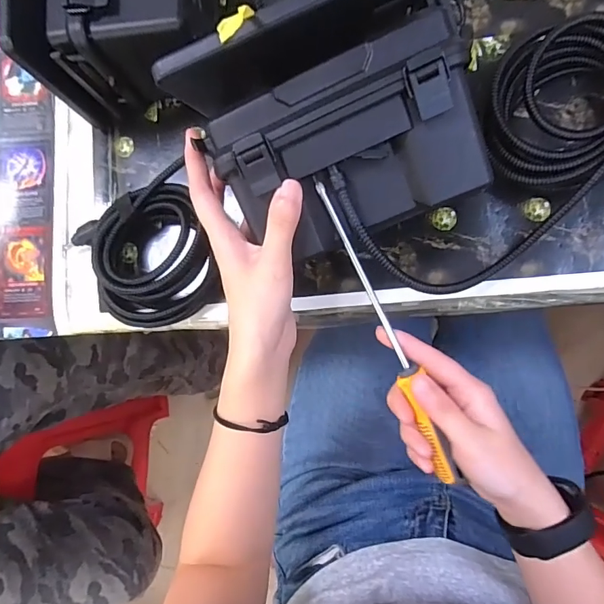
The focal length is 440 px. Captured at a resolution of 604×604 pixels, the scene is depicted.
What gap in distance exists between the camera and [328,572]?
38.4 cm

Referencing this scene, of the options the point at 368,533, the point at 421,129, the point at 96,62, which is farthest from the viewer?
the point at 368,533

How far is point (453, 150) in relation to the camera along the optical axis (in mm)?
293

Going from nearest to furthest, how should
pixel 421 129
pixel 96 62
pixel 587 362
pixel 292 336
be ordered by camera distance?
pixel 421 129, pixel 292 336, pixel 96 62, pixel 587 362

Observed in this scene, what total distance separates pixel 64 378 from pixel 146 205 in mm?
429

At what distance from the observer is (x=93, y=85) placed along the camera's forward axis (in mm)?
399

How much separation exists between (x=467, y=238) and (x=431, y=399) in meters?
0.148

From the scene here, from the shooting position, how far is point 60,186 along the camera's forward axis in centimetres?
45.8

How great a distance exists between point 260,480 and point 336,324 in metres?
0.152

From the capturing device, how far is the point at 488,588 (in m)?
0.354

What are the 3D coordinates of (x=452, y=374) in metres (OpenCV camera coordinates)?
(0.107, 0.052, 0.309)

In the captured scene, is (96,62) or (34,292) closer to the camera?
(96,62)

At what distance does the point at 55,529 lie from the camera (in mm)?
625

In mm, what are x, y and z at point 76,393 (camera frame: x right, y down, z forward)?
(-378, 157, 746)

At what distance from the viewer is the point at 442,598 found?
35.0 centimetres

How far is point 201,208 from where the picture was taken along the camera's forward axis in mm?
320

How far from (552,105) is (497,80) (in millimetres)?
62

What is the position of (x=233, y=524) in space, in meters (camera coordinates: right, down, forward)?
(-0.054, 0.178, 0.341)

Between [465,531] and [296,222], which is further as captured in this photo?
[465,531]

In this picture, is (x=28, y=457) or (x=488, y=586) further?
(x=28, y=457)

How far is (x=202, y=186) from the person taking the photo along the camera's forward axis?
1.053 ft

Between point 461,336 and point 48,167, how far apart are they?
497 mm

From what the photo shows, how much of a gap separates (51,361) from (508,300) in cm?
64.3
